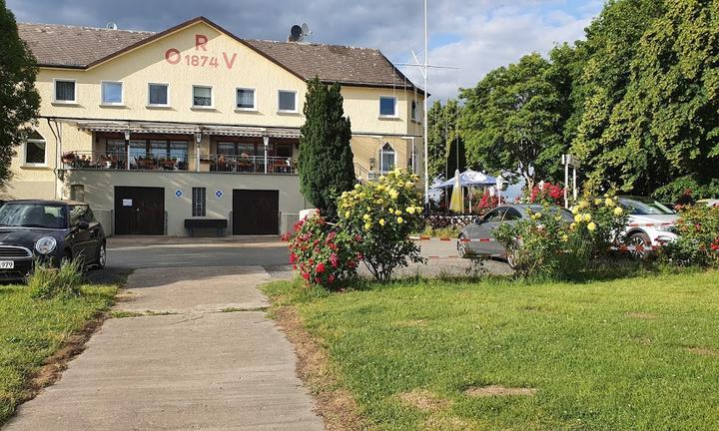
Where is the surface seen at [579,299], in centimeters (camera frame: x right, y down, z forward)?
(321, 123, 879)

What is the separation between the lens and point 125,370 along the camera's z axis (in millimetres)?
5910

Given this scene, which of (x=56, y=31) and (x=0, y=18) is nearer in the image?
(x=0, y=18)

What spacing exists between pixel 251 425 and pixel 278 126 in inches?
1197

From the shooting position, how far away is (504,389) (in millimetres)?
4691

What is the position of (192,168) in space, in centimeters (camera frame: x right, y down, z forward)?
(-893, -253, 3216)

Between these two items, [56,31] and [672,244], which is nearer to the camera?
[672,244]

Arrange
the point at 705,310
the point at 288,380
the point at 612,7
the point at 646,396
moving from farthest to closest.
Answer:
the point at 612,7 > the point at 705,310 > the point at 288,380 > the point at 646,396

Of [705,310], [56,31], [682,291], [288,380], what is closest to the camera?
[288,380]

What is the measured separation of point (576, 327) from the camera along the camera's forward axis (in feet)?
21.9

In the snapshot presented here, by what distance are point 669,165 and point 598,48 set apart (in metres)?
8.86

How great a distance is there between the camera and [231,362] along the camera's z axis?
20.2 ft

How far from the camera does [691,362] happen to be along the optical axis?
518cm

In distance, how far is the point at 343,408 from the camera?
4676 mm

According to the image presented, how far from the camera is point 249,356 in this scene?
253 inches

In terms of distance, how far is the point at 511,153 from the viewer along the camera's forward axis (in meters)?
39.3

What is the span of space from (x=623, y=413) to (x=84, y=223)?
1170cm

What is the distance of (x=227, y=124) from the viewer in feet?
109

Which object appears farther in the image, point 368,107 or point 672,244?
point 368,107

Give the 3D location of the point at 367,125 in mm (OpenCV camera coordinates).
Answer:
(511, -5446, 36281)

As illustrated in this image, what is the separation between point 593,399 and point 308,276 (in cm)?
621

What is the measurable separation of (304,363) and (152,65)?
100.0 ft

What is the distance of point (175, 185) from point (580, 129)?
19.4 meters
